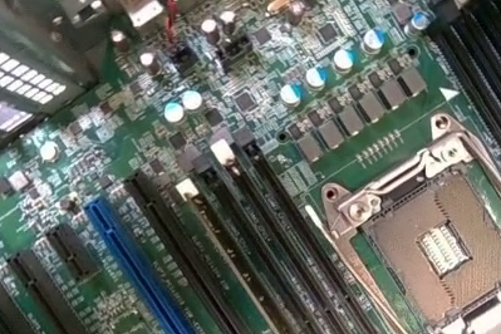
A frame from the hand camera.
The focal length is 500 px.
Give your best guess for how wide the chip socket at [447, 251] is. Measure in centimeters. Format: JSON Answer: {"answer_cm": 4.7}
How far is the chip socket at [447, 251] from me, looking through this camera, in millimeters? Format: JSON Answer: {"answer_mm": 215}
